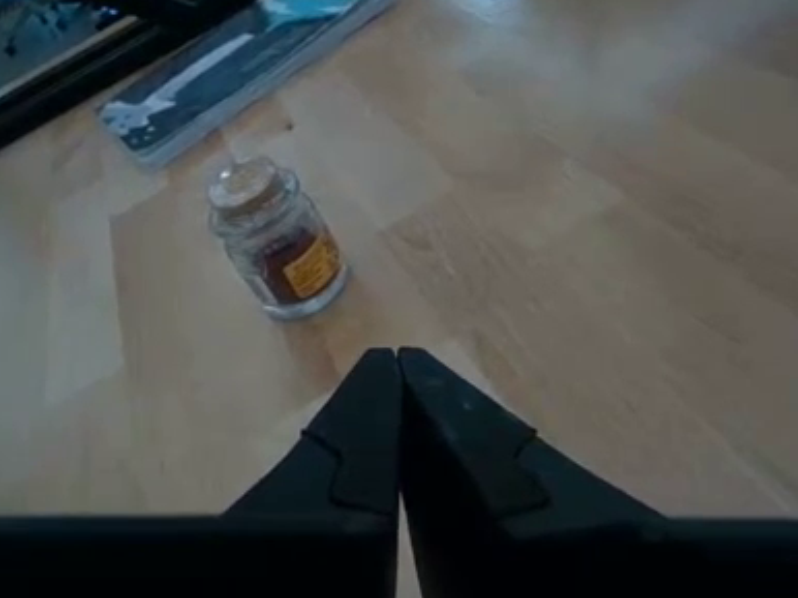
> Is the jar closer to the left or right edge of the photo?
left
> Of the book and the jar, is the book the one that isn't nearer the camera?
yes
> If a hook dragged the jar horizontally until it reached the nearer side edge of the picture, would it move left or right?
left
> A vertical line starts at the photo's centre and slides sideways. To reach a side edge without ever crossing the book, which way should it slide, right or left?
right
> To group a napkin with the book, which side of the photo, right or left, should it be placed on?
left
